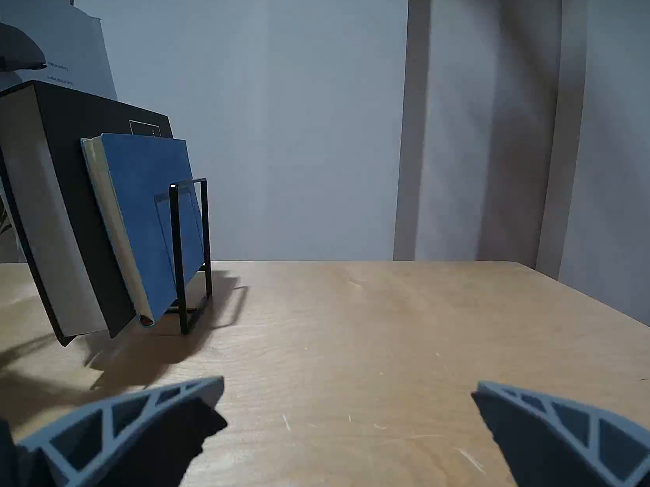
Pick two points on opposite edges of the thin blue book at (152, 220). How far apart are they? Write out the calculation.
Actual size ≈ 13.9 cm
Edges: (131, 134), (173, 301)
Size in the image = √((173 - 131)² + (301 - 134)²) = 172 px
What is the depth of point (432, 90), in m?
1.543
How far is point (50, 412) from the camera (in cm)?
23.1
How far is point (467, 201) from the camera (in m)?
1.703
